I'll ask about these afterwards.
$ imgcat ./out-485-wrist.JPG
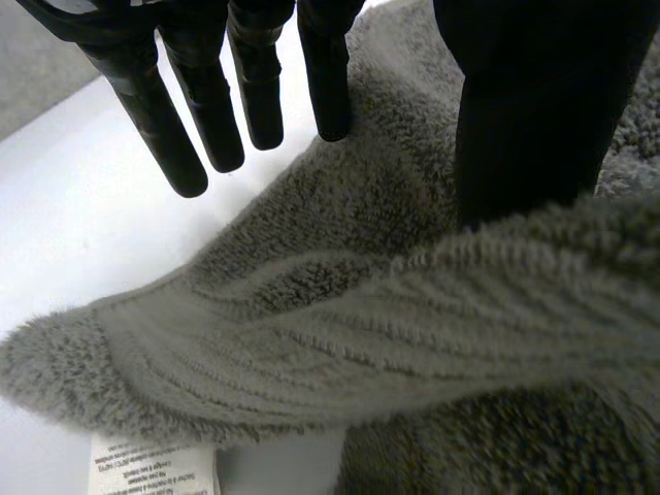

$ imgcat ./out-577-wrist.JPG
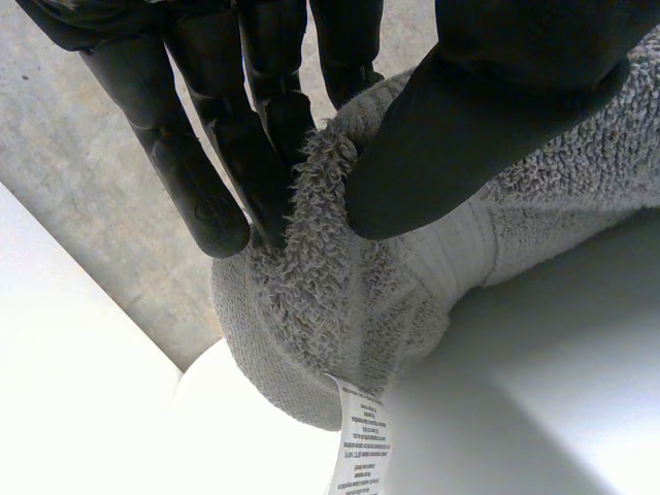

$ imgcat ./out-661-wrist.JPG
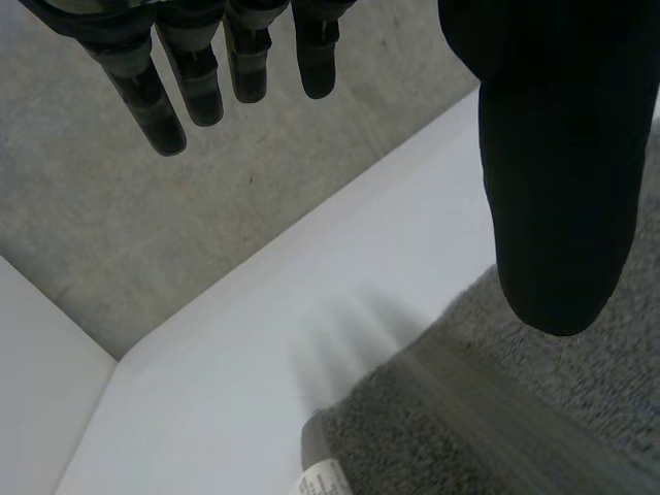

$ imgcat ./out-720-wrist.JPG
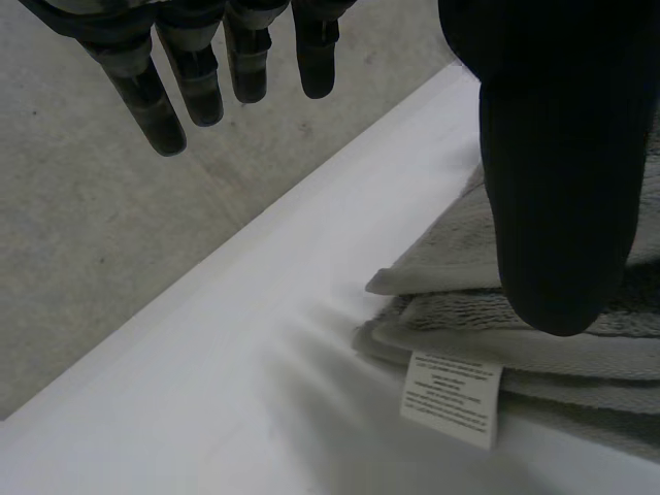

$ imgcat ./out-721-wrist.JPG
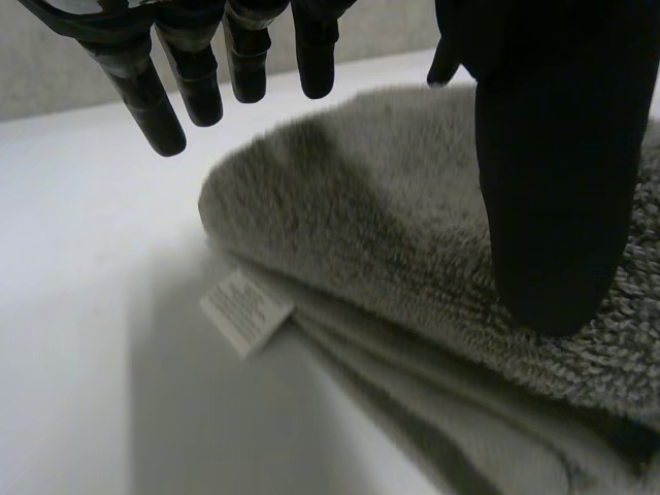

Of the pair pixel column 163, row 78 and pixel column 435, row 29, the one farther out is pixel column 435, row 29.
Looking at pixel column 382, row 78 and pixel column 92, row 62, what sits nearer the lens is pixel column 92, row 62.
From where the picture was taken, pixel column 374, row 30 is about 29.8 in away.
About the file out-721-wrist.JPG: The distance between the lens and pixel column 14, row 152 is 20.3 in.
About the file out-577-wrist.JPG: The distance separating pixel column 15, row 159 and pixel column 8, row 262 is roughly 7.2 in.
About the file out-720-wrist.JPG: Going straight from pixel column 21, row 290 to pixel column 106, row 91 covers 12.7 in.
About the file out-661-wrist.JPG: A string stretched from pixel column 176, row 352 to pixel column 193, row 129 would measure 13.1 in.
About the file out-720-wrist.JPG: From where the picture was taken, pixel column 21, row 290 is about 23.2 in away.
